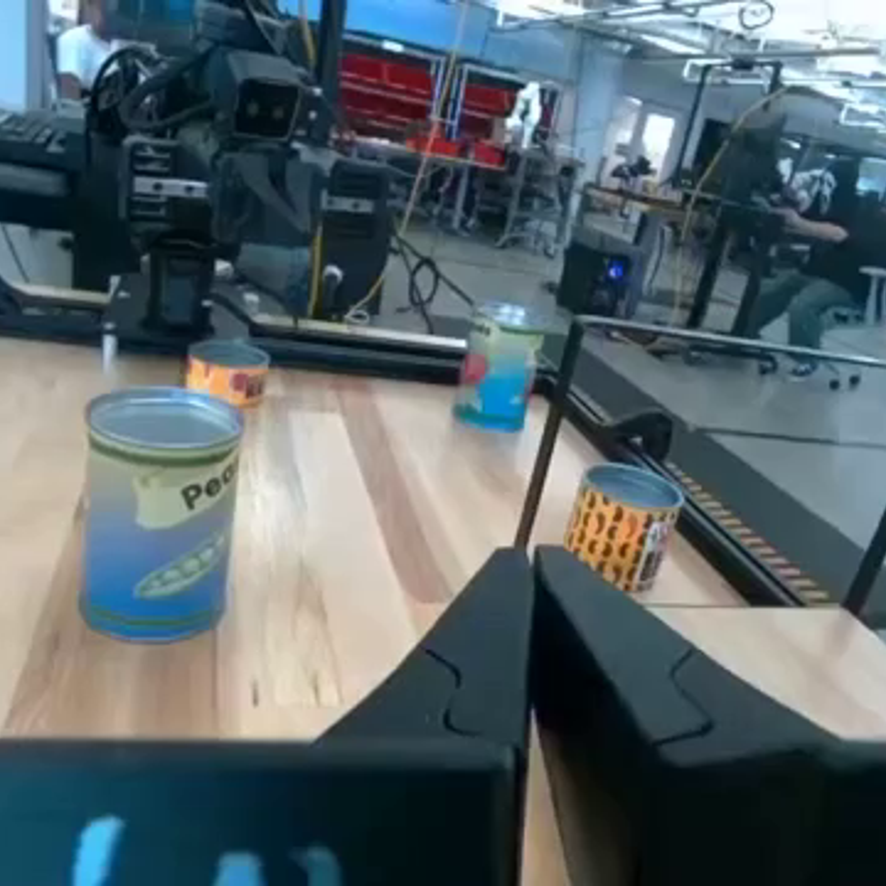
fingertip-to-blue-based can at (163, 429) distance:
269 mm
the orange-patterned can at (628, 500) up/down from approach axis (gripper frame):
140 mm down
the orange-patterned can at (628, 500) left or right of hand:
Right
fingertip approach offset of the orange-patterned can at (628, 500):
339 mm
